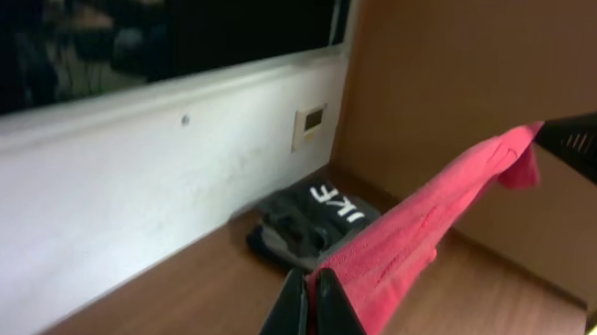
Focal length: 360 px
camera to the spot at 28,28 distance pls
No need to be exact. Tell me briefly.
Estimated at 503 mm.
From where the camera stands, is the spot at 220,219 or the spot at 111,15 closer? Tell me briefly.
Going with the spot at 111,15.
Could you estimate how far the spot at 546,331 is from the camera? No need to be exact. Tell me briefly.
Close to 769 mm.
